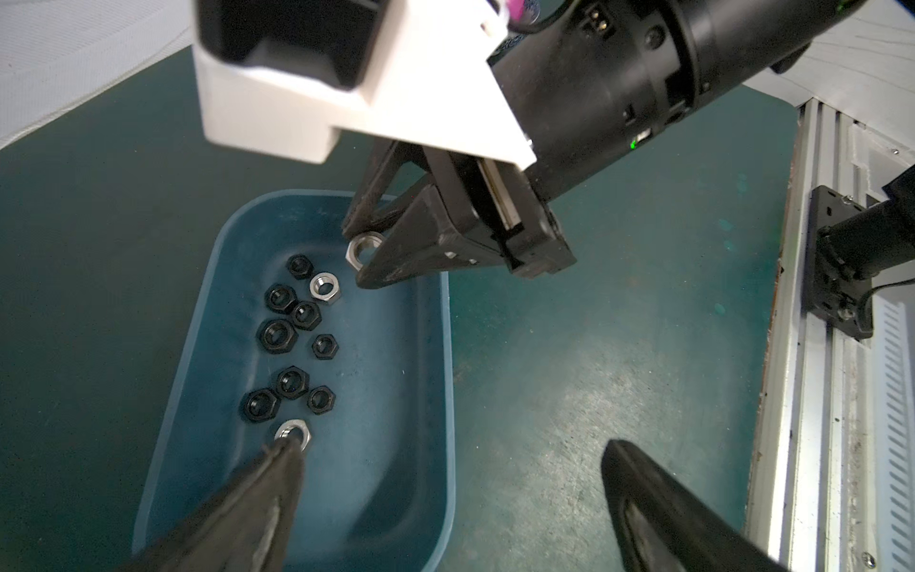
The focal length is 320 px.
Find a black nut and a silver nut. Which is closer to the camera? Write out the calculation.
Black nut: at (278, 336), depth ≈ 26.0 cm
Silver nut: at (360, 241), depth ≈ 17.8 cm
Comparison: 17.8 < 26.0
Closer: silver nut
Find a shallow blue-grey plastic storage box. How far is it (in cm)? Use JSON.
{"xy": [376, 503], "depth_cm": 22.7}
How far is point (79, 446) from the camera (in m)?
0.216
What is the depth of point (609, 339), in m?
0.308
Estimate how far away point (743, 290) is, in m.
0.355
